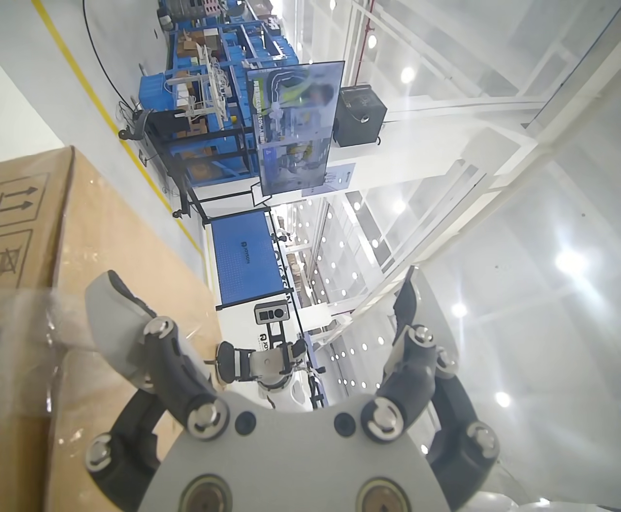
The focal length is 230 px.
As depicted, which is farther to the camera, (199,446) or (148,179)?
(148,179)

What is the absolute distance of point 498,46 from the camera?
326.2 cm

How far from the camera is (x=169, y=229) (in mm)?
2322

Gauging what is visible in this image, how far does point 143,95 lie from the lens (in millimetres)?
2125

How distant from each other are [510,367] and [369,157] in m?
4.722

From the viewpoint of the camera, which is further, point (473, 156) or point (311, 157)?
point (473, 156)

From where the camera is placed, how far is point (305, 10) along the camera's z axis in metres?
4.449

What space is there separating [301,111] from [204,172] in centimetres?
152.5

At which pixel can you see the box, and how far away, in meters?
(106, 218), 0.144 meters

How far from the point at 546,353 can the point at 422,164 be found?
385.3 cm

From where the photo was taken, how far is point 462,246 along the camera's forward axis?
518.6 centimetres

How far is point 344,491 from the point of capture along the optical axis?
4.7 centimetres

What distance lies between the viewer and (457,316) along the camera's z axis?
5221mm

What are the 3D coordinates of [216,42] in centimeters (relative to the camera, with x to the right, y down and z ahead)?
(-132.3, -358.5, 361.9)

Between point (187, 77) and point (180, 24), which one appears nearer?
point (187, 77)

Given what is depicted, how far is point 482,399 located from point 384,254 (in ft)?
12.344

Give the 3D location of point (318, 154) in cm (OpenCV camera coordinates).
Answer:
(23.1, -115.6, 252.5)

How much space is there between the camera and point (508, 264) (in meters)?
4.273
